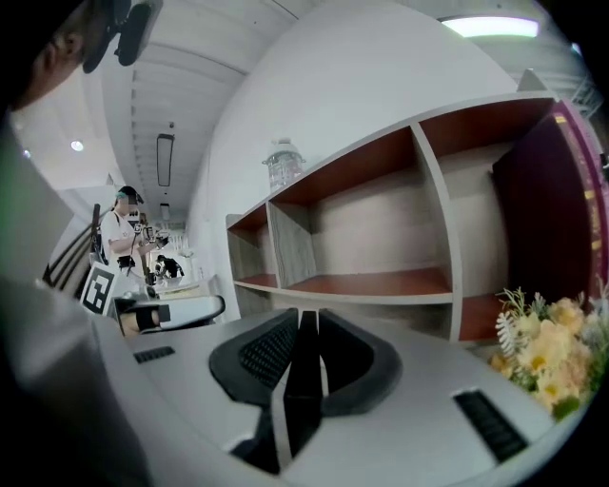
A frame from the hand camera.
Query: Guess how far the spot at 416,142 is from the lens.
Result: 0.137 metres
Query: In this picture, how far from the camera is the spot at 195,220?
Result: 1.976 metres
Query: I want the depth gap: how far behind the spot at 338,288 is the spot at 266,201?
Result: 0.083 metres
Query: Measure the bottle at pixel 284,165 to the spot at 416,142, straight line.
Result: 0.274 metres
